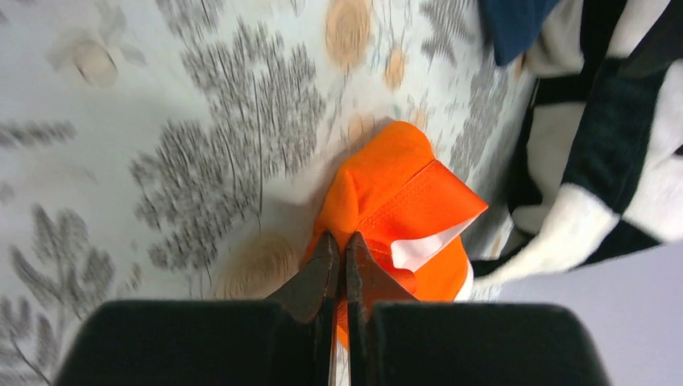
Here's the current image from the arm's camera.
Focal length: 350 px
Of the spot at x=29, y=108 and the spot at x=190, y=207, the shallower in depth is the spot at x=29, y=108.
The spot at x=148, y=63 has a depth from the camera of 87 mm.
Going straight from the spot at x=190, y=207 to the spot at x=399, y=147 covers 90 mm.
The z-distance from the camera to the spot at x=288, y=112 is 126 mm.
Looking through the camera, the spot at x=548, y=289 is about 598 mm away.
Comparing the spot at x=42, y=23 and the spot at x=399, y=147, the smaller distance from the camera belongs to the spot at x=42, y=23.
